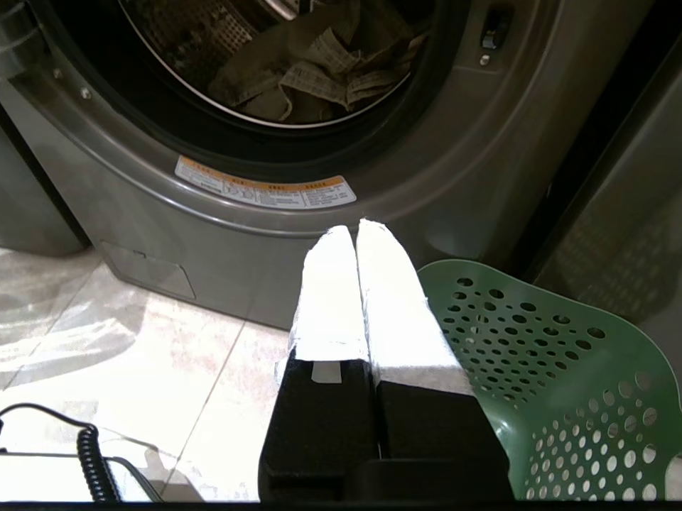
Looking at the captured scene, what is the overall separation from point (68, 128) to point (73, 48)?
0.339 ft

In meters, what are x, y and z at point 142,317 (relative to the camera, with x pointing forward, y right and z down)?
(0.819, -0.360, 0.112)

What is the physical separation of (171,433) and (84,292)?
1.085 feet

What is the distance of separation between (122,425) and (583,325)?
0.67m

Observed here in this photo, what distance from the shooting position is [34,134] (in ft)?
1.85

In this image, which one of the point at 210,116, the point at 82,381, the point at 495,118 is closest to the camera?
the point at 495,118

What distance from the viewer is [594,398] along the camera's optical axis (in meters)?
0.58

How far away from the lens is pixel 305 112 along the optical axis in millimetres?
606

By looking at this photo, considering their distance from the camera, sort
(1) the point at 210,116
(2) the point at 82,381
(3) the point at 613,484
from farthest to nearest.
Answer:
(2) the point at 82,381 > (1) the point at 210,116 > (3) the point at 613,484

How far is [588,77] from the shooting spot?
37.0 centimetres

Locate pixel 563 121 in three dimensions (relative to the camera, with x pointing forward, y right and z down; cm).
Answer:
(40.3, 18.9, -11.4)

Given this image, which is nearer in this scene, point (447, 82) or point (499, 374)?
point (447, 82)

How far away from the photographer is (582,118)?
0.41 metres

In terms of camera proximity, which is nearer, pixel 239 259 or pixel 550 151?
pixel 550 151

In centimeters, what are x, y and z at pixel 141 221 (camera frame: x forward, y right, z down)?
(65.0, -28.7, -5.0)

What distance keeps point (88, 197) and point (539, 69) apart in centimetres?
59.0

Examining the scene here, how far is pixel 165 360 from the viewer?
77.5 cm

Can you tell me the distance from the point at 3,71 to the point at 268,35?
326 mm

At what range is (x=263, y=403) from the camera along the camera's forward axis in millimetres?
742

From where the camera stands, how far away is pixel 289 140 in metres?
0.58

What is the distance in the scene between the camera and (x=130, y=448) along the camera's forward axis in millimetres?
693

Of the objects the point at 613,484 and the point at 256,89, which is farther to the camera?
the point at 256,89

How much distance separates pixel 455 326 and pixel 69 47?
57.7cm
